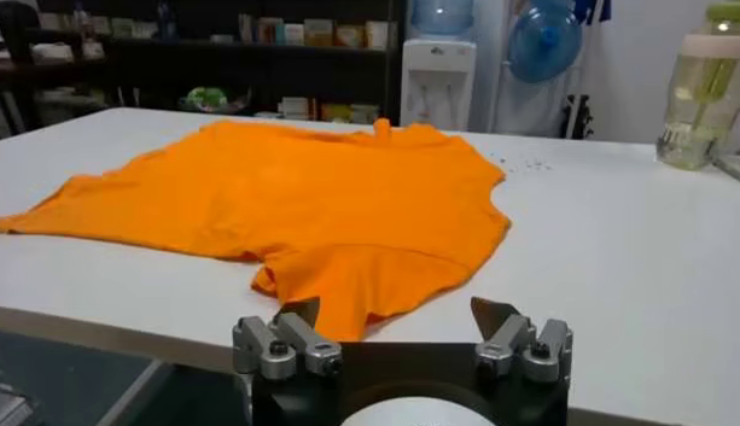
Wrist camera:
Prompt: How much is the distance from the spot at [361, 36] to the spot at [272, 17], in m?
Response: Going straight from the spot at [361, 36] to the spot at [272, 17] covers 0.50 metres.

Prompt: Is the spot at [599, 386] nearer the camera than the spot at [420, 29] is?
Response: yes

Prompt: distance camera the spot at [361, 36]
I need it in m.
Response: The distance between the lens and the spot at [361, 36] is 1.88 metres.

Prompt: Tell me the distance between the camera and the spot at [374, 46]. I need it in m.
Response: The spot at [374, 46] lies at roughly 1.74 metres from the camera.

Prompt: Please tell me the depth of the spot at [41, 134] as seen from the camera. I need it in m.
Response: The spot at [41, 134] sits 0.75 metres from the camera.

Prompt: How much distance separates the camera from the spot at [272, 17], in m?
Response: The scene depth at the spot at [272, 17] is 2.02 metres.

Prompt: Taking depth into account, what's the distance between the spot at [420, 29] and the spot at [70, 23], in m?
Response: The direct distance between the spot at [420, 29] and the spot at [70, 23] works out to 2.02 metres.

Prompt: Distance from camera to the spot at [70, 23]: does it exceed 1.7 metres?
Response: yes

